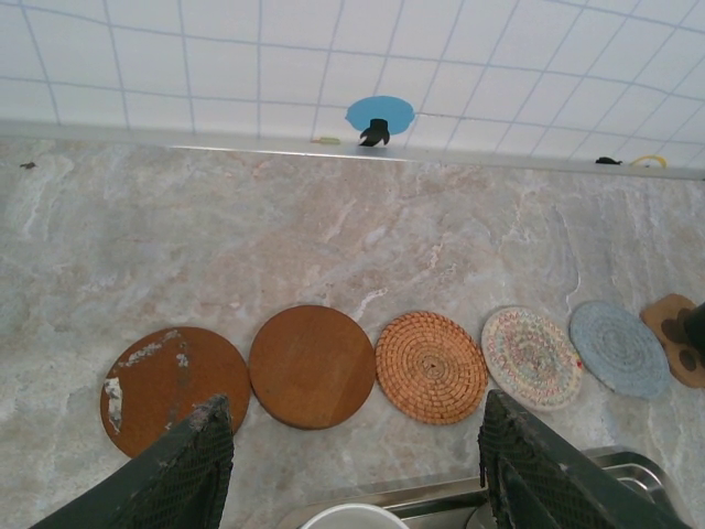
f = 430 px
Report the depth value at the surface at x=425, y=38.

48.1 cm.

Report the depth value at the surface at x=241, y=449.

32.9 cm.

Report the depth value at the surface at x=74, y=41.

43.1 cm.

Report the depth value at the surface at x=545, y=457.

6.5 cm.

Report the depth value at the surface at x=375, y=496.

32.4 cm.

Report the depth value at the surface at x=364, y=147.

58.6 cm.

